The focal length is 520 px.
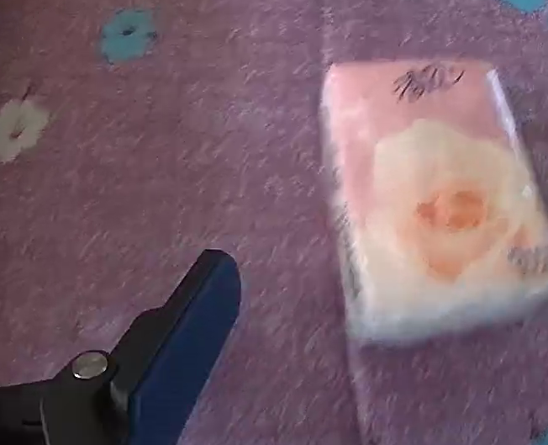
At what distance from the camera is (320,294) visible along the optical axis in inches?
5.56

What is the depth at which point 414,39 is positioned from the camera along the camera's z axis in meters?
0.17

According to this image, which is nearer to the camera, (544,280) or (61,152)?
(544,280)

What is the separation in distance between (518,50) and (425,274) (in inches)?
4.37

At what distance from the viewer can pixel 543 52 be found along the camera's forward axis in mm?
173

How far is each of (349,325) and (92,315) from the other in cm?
7.1

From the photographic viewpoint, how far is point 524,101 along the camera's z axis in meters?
0.16

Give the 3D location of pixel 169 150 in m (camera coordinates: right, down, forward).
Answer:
(-0.032, -0.020, 0.156)

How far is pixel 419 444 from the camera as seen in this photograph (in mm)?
126

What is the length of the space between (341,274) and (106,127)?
8.5 cm

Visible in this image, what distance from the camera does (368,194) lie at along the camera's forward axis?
0.413ft

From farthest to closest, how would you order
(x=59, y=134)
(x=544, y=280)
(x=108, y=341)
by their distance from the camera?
(x=59, y=134) > (x=108, y=341) > (x=544, y=280)

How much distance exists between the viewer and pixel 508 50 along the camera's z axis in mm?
173

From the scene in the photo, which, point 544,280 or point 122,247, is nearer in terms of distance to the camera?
point 544,280

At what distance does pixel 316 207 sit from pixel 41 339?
0.09 meters

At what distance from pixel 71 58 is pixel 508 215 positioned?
0.15 meters

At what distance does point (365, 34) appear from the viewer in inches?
6.80

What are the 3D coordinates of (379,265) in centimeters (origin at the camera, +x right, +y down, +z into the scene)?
(2.4, 1.0, 12.0)

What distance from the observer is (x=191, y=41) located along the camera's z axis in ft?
0.56

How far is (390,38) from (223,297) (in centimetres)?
11.4

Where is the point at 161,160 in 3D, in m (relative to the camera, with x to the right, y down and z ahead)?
(-0.034, -0.017, 0.154)

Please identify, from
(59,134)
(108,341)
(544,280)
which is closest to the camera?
(544,280)
